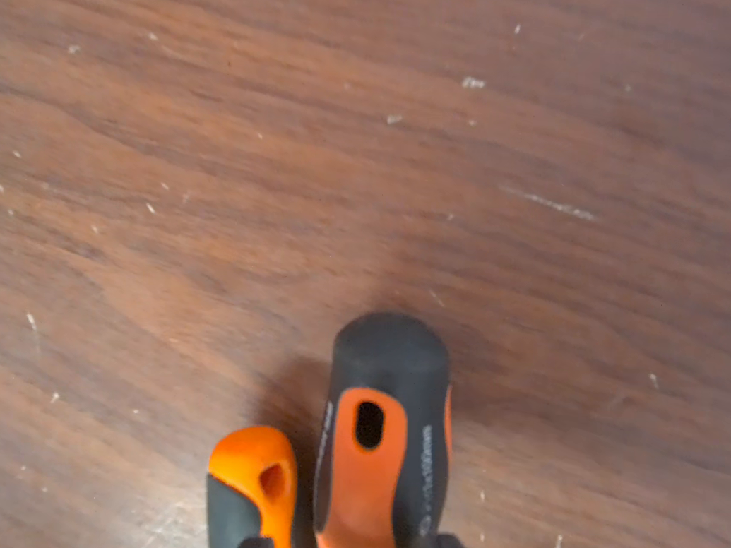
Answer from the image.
- Need to know the nearer one: point (x=527, y=419) or the larger orange-handled screwdriver seen at (x=370, y=498). Answer in JSON.
- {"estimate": "larger orange-handled screwdriver seen at (x=370, y=498)"}
- How far into the scene is point (x=727, y=513), counting from the camera in cm? Answer in JSON.
- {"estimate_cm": 12}
- Depth reading at point (x=537, y=27) in cm? Answer in JSON.
- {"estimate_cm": 13}
- I'm checking: point (x=628, y=380) further than 5.8 centimetres from the camera? Answer in JSON.
- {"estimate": true}
- Tell me how far it is between point (x=628, y=380) and point (x=107, y=173). Measure in cm. Answer in JSON.
- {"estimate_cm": 15}
- Please tell me the depth of point (x=107, y=173) as seen from the camera. Measure in cm. Answer in JSON.
- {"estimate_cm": 13}
